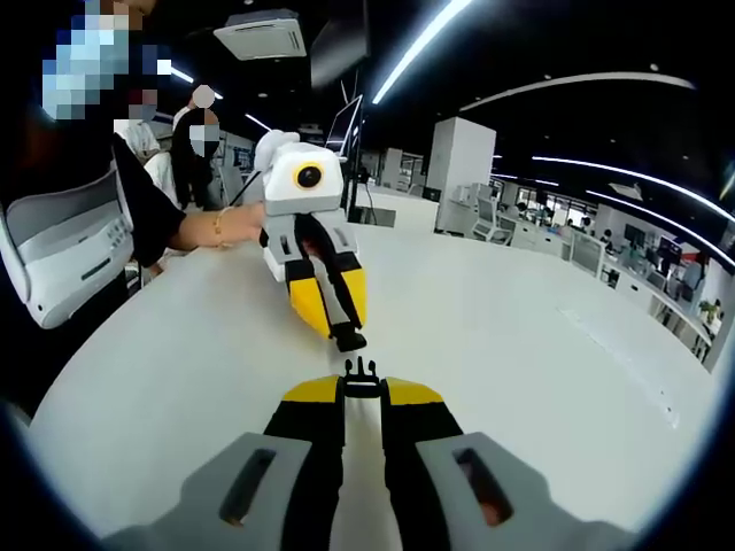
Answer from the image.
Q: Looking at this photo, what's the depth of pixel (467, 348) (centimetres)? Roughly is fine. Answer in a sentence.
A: The depth of pixel (467, 348) is 20 cm.
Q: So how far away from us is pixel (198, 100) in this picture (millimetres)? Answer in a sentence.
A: Pixel (198, 100) lies at roughly 1197 mm from the camera.
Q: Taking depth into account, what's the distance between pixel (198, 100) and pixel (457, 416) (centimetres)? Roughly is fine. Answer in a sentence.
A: Pixel (198, 100) and pixel (457, 416) are 227 cm apart.
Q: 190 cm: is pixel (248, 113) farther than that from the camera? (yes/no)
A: Yes.
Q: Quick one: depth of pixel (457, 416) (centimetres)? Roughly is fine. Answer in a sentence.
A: In this image, the depth of pixel (457, 416) is roughly 13 cm.
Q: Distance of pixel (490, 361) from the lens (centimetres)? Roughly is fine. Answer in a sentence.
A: Seen from the camera, pixel (490, 361) lies at a depth of 19 cm.
